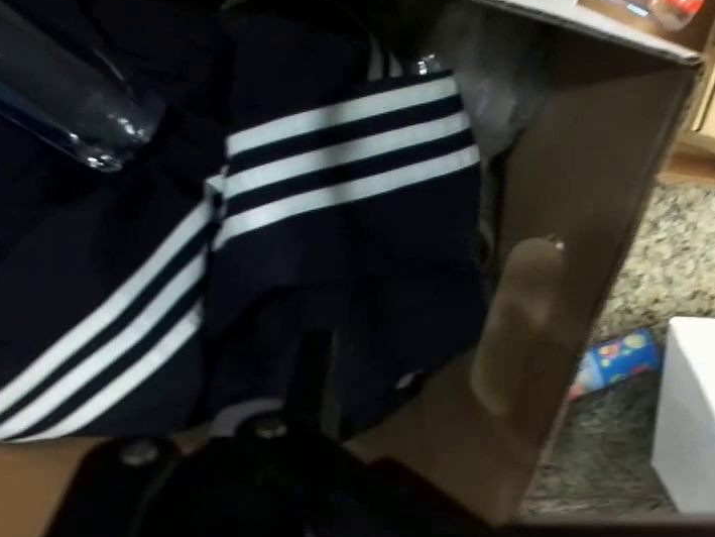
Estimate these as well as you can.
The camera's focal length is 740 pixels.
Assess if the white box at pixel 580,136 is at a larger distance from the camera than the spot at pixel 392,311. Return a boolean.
False
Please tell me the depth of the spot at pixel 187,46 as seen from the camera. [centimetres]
Approximately 38.4 centimetres.
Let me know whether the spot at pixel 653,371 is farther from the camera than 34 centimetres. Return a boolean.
True
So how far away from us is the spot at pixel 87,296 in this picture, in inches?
Approximately 16.9 inches.
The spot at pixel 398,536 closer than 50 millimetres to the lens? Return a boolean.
False
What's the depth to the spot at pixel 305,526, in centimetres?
Approximately 10.0 centimetres.
